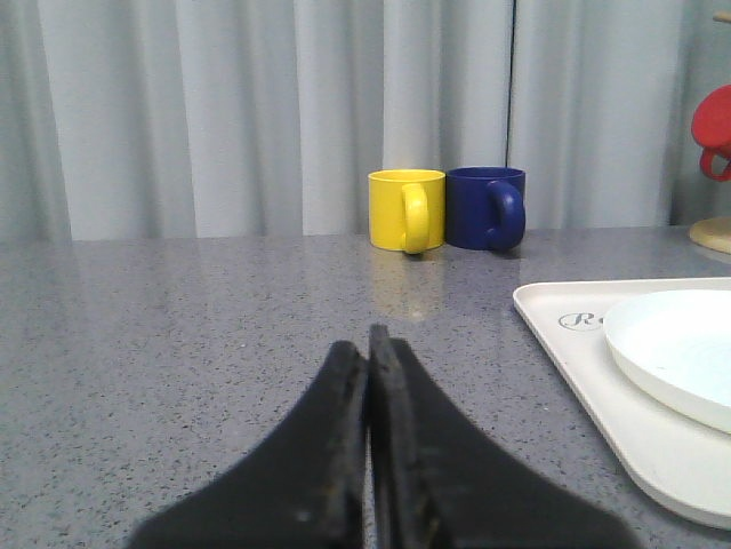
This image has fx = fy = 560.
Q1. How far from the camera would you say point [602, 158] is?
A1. 68.7 cm.

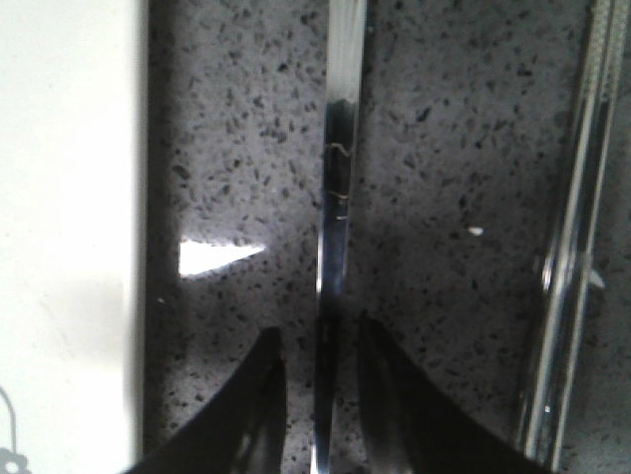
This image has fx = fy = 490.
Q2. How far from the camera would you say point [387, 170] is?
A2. 12.0 cm.

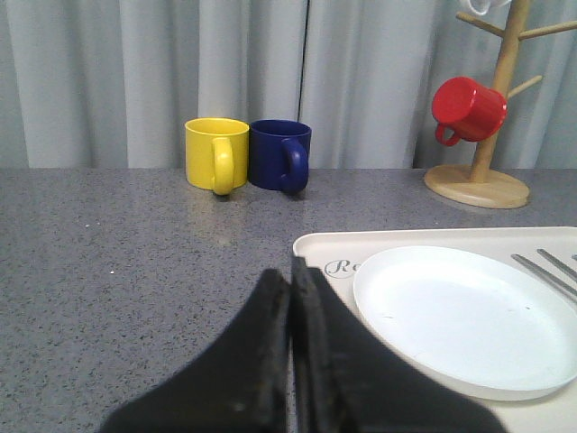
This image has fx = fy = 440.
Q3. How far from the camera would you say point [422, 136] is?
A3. 74.3 cm.

